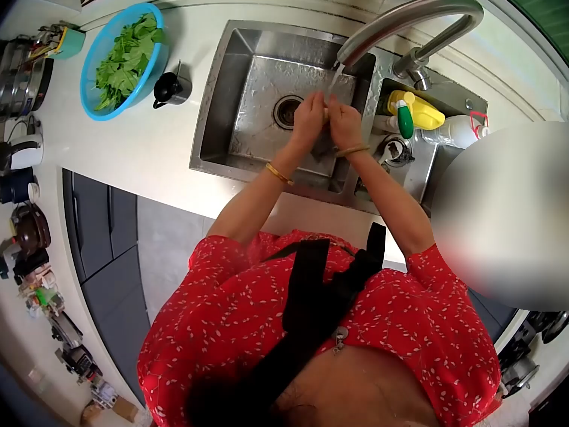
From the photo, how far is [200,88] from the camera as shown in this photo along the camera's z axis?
1.614ft

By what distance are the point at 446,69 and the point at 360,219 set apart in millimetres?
479

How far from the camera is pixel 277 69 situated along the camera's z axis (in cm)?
63.5

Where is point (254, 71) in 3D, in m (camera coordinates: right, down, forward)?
(-0.107, -0.457, 0.647)

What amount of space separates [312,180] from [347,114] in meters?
0.365

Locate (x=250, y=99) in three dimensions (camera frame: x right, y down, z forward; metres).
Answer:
(-0.115, -0.364, 0.676)

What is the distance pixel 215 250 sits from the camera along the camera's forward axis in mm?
299

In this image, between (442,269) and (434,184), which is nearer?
(442,269)

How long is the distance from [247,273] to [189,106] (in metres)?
0.463

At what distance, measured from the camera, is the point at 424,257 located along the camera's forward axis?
10.46 inches

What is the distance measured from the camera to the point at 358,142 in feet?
1.188

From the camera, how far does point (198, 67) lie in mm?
476

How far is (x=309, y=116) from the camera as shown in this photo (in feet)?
1.168

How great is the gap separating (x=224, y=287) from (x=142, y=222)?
164.1 cm

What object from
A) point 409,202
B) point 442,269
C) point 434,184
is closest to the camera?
point 442,269

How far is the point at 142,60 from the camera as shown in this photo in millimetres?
402

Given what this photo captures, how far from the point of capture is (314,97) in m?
0.364

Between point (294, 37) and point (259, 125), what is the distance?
32.4 centimetres

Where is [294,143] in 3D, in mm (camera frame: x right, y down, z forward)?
(15, -113, 363)

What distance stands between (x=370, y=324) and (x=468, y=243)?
673 mm

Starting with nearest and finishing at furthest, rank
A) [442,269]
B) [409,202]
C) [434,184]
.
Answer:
[442,269]
[409,202]
[434,184]
